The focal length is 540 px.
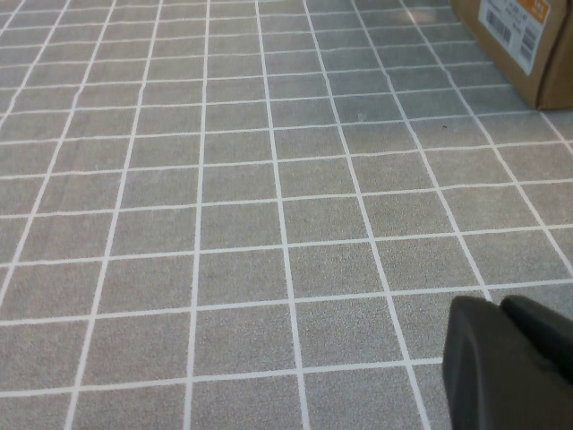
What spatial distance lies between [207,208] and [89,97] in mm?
175

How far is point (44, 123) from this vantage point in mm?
409

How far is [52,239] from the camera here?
12.44 inches

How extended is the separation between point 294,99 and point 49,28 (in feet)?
0.92

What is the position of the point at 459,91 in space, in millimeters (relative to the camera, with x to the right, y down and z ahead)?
(137, -105, 425)

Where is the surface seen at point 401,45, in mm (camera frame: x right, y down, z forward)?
(105, -163, 488)

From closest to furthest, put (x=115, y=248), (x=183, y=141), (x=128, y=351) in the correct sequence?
(x=128, y=351) → (x=115, y=248) → (x=183, y=141)

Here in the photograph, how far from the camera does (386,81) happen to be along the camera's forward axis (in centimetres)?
44.2

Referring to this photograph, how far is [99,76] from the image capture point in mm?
460

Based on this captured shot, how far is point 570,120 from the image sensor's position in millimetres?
391

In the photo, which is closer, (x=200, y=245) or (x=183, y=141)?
(x=200, y=245)

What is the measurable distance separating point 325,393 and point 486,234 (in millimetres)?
138

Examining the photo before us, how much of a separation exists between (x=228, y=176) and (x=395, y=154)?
11.3cm

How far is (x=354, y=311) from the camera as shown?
27.1 cm

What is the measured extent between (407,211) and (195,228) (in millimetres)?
126

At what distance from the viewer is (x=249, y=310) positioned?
27.3cm

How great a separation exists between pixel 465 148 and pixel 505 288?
12.4 centimetres

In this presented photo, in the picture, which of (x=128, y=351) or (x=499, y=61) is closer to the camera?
(x=128, y=351)

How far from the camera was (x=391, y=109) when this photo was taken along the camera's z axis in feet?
1.34

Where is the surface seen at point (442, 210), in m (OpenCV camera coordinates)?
(0.095, -0.010, 0.324)

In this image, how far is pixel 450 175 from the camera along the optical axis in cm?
34.9

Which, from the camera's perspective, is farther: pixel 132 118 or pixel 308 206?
pixel 132 118

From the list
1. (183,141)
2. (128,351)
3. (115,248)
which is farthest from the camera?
(183,141)
